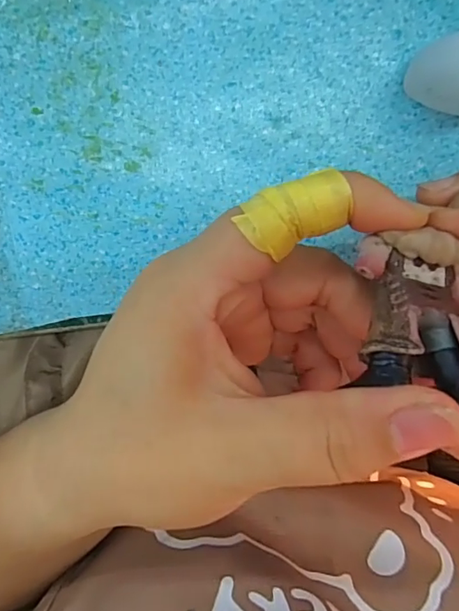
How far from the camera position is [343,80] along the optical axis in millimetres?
197

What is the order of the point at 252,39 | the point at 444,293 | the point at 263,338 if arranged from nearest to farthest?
1. the point at 444,293
2. the point at 263,338
3. the point at 252,39

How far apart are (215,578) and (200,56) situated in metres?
0.203

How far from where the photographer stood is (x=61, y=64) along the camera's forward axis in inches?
7.65

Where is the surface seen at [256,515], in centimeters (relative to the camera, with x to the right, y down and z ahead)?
(1.1, 9.1, 22.9)

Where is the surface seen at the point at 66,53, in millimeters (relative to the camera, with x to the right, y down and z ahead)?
(-71, -110, 193)

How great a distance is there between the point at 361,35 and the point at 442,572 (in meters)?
0.218

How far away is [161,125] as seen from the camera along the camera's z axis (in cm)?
20.1

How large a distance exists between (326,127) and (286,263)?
3.42 inches

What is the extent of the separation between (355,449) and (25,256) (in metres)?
0.167

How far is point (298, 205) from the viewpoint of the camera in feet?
0.409

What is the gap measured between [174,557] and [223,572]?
0.019 m

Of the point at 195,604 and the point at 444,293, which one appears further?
the point at 195,604

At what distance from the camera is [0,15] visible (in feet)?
0.618

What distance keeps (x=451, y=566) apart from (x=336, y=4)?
0.231 meters

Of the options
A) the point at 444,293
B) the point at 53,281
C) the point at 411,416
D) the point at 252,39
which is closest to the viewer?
the point at 411,416

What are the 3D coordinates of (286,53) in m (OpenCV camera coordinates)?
(0.024, -0.107, 0.194)

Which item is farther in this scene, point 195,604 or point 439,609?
point 439,609

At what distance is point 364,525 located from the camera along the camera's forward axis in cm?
23.0

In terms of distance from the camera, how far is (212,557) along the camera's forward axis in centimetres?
19.5

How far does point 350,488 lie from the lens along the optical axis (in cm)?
24.1

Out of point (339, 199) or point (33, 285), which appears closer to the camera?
point (339, 199)

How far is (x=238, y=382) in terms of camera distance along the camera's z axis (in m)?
0.135
